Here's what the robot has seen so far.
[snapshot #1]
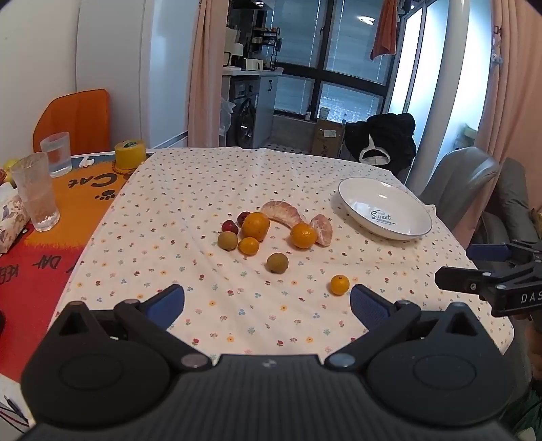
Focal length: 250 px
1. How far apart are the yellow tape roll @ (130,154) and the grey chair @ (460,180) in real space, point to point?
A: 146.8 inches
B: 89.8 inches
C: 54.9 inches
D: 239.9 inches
C
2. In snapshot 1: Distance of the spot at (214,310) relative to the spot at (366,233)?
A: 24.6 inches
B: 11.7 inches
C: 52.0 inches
B
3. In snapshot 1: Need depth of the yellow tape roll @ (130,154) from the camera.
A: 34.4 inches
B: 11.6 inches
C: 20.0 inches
C
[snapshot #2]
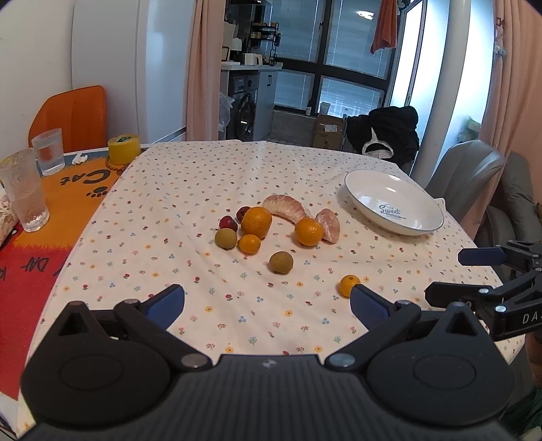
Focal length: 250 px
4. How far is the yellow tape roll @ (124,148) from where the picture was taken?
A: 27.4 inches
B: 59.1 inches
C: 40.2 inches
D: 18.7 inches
D
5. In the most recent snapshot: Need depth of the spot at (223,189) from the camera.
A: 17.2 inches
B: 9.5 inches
A
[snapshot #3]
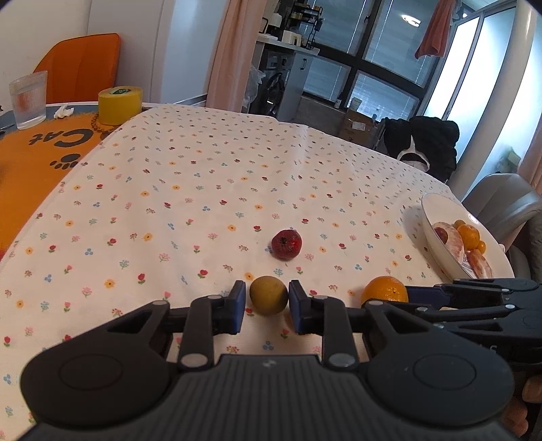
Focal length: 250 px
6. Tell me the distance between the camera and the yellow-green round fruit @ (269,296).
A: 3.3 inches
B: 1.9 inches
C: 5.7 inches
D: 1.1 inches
C
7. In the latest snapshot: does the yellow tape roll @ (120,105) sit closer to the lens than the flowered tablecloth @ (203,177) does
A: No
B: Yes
A
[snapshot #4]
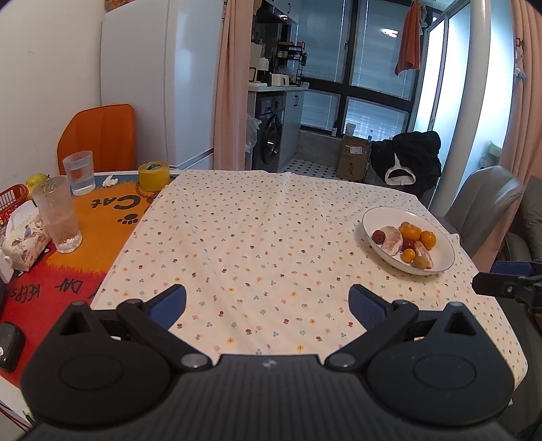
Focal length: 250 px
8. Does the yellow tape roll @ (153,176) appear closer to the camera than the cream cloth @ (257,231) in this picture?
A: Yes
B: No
B
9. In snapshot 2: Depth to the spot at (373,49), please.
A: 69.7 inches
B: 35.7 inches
A
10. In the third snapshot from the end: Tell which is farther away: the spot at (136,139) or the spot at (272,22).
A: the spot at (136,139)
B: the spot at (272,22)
B
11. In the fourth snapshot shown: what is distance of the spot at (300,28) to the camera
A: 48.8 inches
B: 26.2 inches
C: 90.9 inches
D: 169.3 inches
C
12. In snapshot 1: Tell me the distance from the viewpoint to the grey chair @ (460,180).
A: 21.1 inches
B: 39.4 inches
B
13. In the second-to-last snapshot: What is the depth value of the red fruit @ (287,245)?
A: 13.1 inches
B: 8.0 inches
B
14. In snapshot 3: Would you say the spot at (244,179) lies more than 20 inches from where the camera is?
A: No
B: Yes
A
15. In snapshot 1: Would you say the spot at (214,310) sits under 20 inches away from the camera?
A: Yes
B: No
A
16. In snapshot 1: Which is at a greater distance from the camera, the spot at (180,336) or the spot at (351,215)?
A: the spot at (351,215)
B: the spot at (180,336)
A
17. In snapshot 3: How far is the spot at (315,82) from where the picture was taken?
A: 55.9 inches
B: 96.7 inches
B
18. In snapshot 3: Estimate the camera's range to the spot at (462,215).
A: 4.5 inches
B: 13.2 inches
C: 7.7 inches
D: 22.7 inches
B
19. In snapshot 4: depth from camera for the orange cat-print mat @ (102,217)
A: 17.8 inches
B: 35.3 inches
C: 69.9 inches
A
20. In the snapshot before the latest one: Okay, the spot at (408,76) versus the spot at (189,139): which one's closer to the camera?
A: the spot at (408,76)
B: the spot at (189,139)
B
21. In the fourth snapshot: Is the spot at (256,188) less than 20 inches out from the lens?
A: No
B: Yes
A
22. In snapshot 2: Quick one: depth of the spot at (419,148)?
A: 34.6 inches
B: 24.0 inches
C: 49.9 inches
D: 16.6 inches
C
